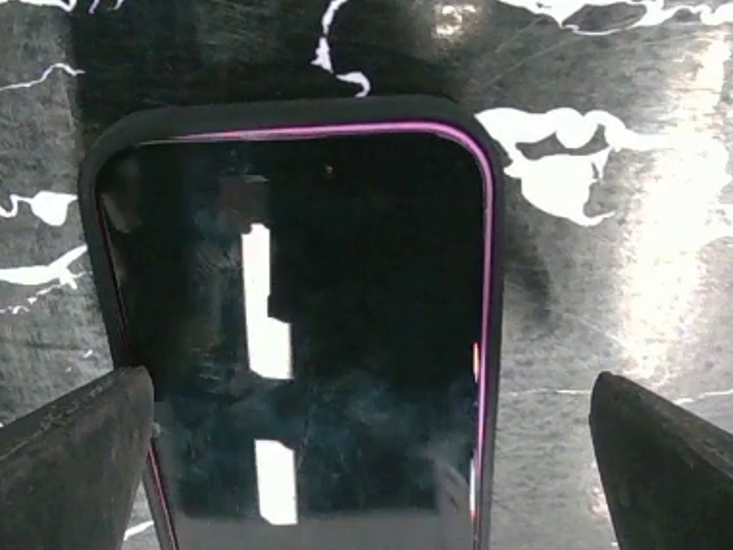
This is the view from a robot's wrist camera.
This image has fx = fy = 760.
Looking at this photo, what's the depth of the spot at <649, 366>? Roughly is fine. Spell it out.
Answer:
Seventeen centimetres.
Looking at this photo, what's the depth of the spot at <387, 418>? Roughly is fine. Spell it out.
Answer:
Sixteen centimetres.
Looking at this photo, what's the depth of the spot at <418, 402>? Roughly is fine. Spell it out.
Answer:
Sixteen centimetres.
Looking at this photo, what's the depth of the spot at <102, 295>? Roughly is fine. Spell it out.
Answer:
Fifteen centimetres.
